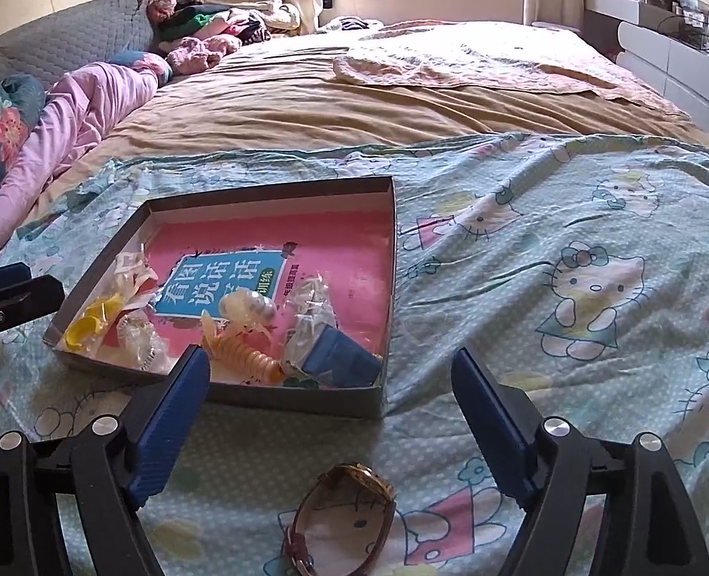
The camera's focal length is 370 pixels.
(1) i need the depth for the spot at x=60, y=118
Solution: about 0.630 metres
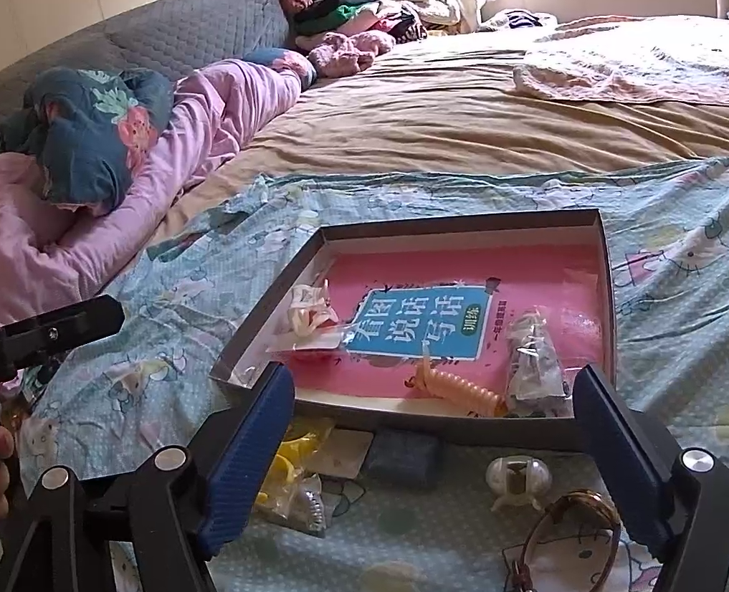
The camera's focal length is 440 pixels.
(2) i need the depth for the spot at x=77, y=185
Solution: about 0.565 metres
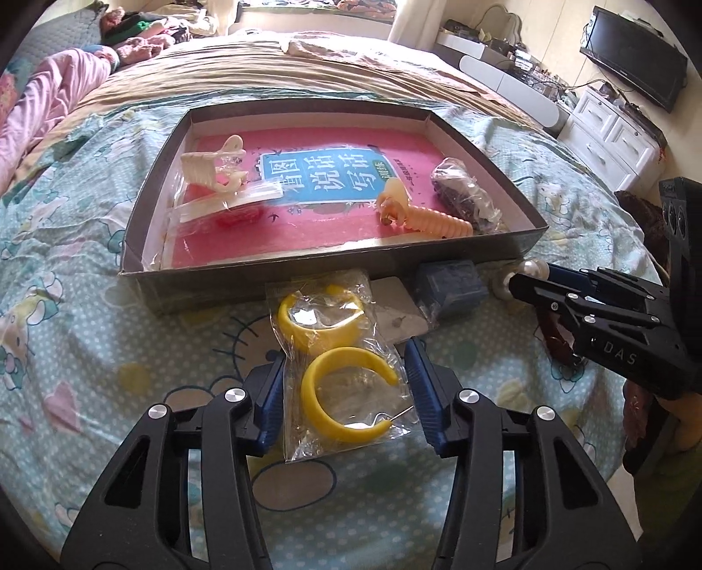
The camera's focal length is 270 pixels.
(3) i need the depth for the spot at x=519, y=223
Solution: about 0.216 metres
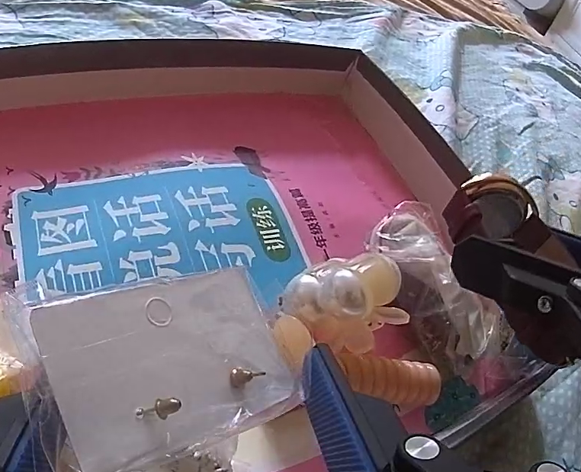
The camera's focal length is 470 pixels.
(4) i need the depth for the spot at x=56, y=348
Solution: about 0.103 metres
